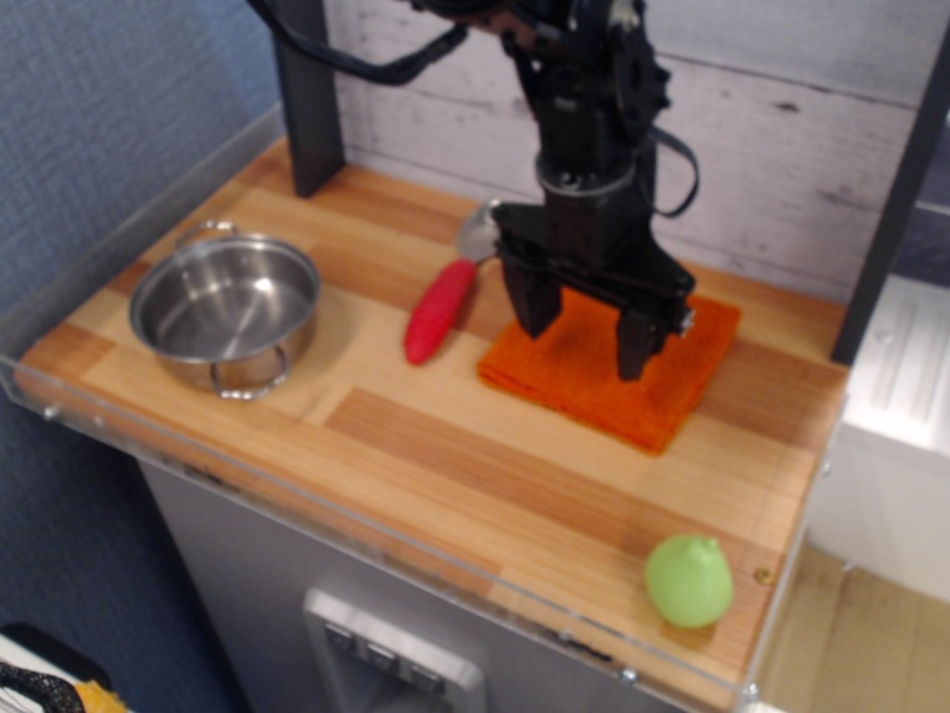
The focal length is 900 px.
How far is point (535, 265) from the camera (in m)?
0.422
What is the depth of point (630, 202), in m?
0.380
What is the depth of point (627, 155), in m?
0.359
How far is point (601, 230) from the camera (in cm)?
37.0
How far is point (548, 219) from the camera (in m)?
0.384
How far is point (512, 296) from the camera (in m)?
0.435
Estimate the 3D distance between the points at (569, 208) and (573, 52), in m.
0.079
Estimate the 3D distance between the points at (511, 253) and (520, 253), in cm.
0.4
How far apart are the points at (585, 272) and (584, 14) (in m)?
0.143
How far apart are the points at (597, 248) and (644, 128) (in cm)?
5.3
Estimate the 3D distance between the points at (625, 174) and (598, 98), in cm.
3.6
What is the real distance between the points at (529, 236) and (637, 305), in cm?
5.8
